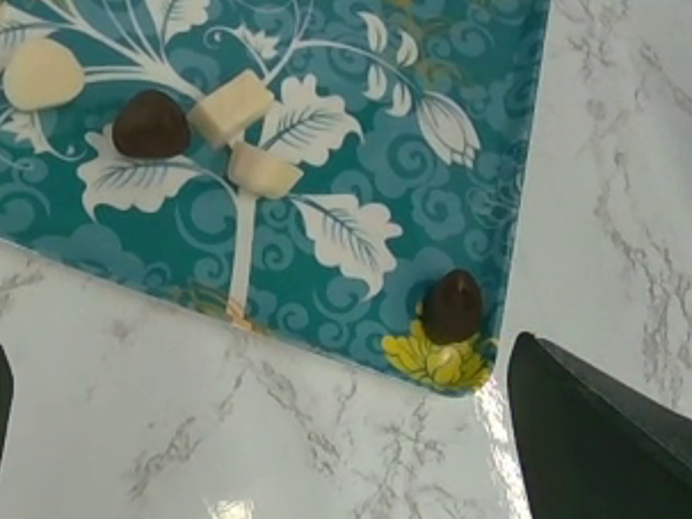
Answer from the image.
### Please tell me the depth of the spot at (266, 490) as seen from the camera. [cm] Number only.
37.0

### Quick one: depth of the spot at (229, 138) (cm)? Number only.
40.2

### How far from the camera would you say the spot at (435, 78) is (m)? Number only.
0.465

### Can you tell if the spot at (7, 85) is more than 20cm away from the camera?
Yes

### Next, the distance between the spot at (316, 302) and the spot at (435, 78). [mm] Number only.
142

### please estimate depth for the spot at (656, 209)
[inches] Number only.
19.9

